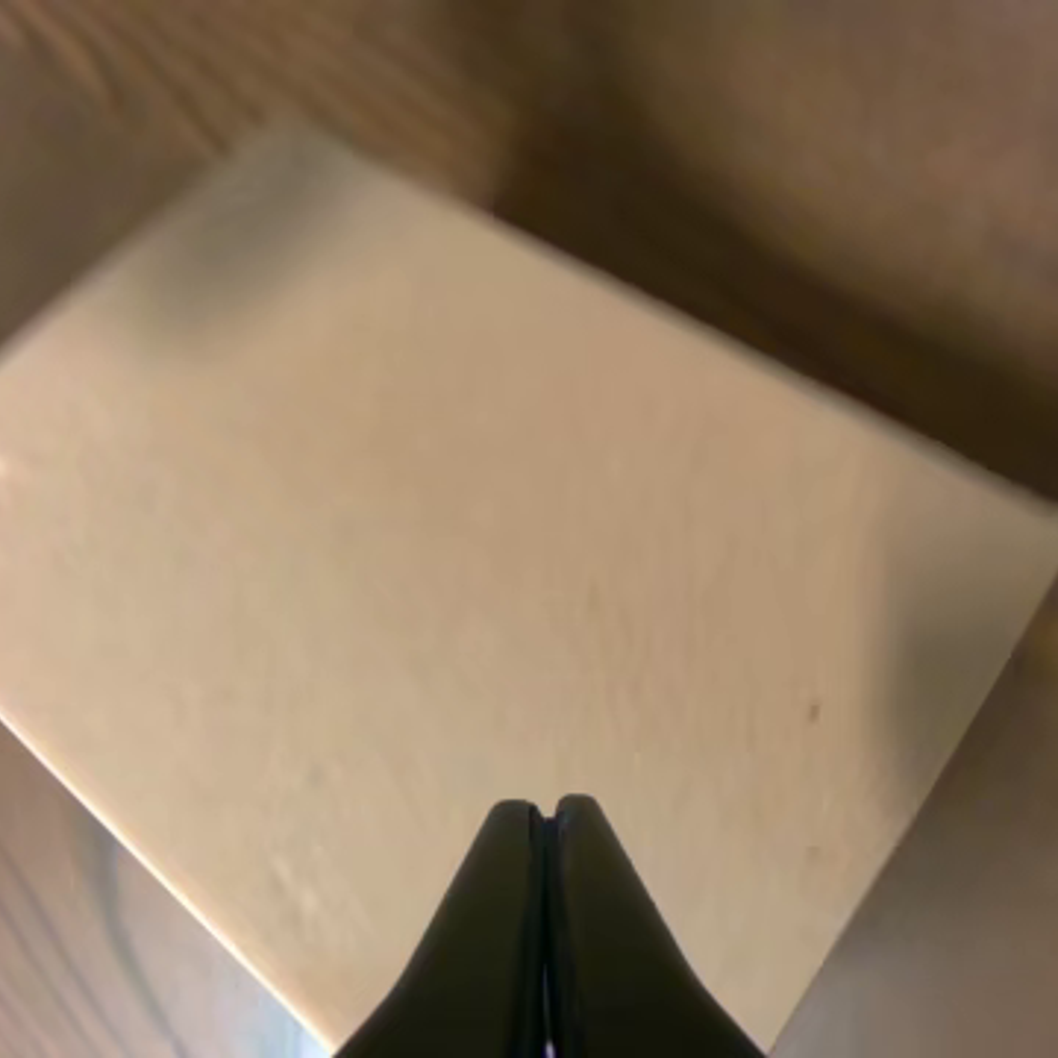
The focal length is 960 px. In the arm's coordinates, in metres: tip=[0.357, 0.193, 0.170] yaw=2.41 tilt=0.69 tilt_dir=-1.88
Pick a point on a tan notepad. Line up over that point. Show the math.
Tan notepad: at (374, 539)
Where the gripper would land: (671, 807)
Gap right in the picture: about -0.055 m
Gap up in the picture: about 0.048 m
Picture right, in the arm's axes = (cos(yaw), sin(yaw)) = (cos(2.41), sin(2.41)) = (-0.744, 0.668)
Picture up, in the arm's axes = (-sin(yaw), cos(yaw)) = (-0.668, -0.744)
Move = gap right * picture right + gap up * picture up = -0.055 * (-0.744, 0.668) + 0.048 * (-0.668, -0.744) = (0.009, -0.072) m
Goal = tip + move = (0.357, 0.193) + (0.009, -0.072) = (0.366, 0.121) m
Distance to move = sqrt(0.009^2 + (-0.072)^2) = 0.073 m
Lined up before the move (within 0.02 m)? 0.073 >= 0.02, so no
